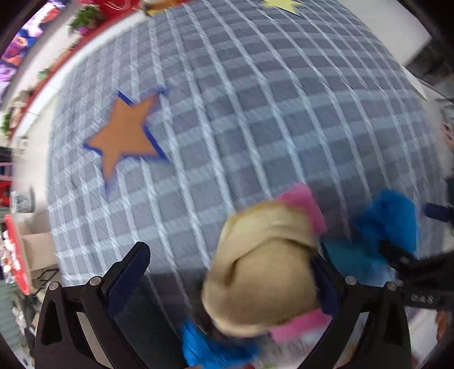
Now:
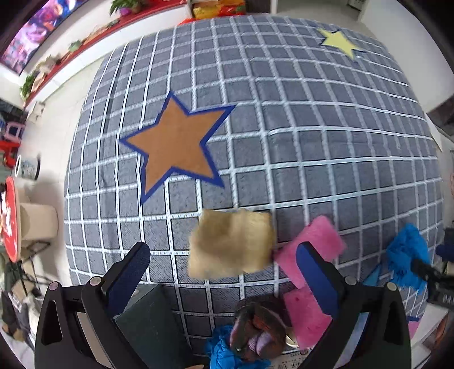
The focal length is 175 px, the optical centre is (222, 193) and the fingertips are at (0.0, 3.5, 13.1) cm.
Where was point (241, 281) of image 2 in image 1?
[204, 256]
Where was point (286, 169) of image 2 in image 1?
[224, 124]
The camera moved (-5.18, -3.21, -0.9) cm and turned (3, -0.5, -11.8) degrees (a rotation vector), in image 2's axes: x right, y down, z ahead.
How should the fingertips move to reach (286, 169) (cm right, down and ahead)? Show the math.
In image 1: (224, 124)
Lens distortion: small
With the camera's turn undone = (224, 124) rotated by (-3, 0.5, 11.8) degrees = (238, 136)
Shift in x = 238 - 286 = -48 px
Pixels from centre = 238 - 222 = 16 px
Depth = (focal length * move right - pixels from centre * move ahead) / shift = (175 * (-5.18) - 16 * (-0.9)) / (-48) = (-906.5 - (-14.4)) / (-48) = -892.1 / (-48) = 18.6 cm
Right of the camera ≈ 7.1 cm
Down from the camera ≈ -2.7 cm
Offset = (right, down, depth) - fingertips = (7.1, -2.7, 18.6) - (0.0, 3.5, 13.1) = (7.1, -6.2, 5.5) cm
If I closed now, would that point be between the fingertips? no
